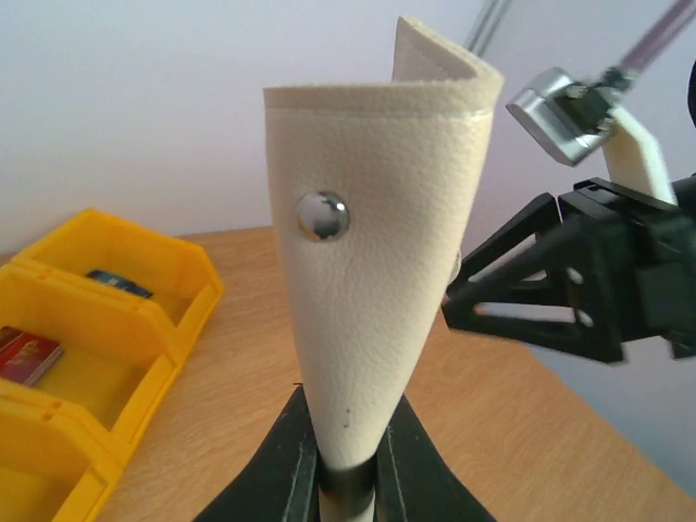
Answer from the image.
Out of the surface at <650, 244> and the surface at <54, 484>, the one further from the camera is the surface at <54, 484>.
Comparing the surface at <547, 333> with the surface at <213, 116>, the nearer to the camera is the surface at <547, 333>.
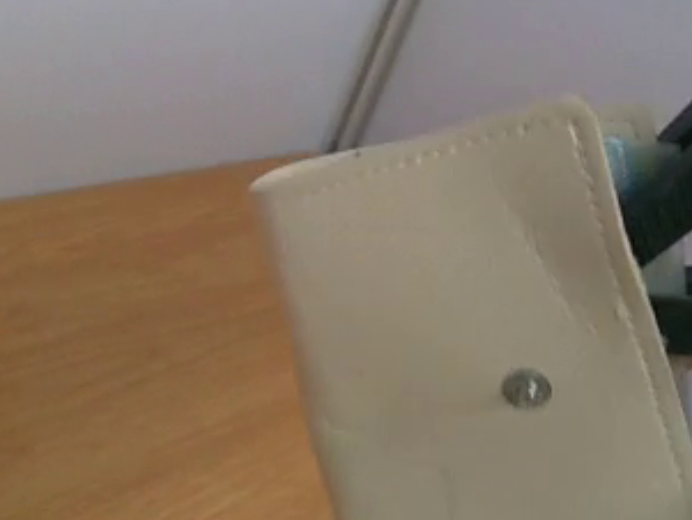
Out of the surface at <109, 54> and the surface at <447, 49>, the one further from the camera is the surface at <447, 49>.
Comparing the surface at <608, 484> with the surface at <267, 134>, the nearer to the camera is the surface at <608, 484>.
